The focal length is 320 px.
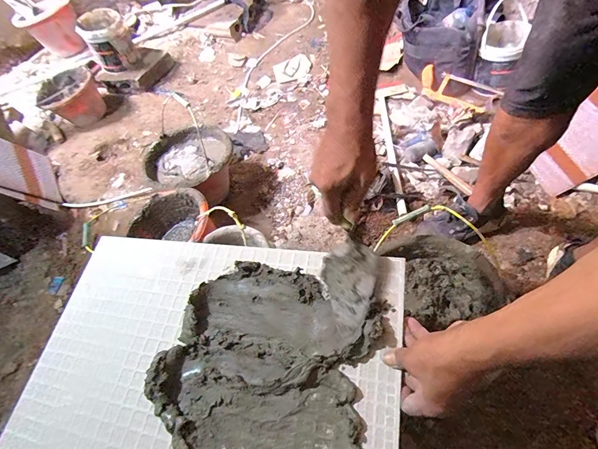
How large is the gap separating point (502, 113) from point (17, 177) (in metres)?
1.489

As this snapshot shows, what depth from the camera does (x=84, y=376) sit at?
20.66 inches

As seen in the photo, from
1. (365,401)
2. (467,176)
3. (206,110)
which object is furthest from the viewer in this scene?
(206,110)

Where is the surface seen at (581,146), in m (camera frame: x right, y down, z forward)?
(0.912, -0.251, 1.025)

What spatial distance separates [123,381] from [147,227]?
583 millimetres

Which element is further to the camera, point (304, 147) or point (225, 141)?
point (304, 147)

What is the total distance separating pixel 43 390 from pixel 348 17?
718 millimetres

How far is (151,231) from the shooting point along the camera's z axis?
1005 mm

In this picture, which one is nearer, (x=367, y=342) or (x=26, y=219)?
(x=367, y=342)

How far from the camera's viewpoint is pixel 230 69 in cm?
158.9

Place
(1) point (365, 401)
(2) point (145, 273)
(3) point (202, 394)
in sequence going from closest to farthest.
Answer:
(1) point (365, 401)
(3) point (202, 394)
(2) point (145, 273)

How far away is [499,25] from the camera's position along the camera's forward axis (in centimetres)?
122.6

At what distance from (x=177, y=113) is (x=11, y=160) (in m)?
0.624

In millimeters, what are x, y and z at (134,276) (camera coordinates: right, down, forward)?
(-308, 97, 593)

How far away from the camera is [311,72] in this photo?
5.039ft

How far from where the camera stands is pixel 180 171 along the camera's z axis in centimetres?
104.6

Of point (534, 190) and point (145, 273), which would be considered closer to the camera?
point (145, 273)

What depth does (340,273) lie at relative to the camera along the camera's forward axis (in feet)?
1.572

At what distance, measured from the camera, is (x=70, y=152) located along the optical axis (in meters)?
1.318

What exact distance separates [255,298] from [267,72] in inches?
53.82

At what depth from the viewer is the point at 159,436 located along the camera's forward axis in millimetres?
451

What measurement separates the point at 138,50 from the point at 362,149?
1.667 m

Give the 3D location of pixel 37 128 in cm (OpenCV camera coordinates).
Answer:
(-130.0, -47.6, 157.5)
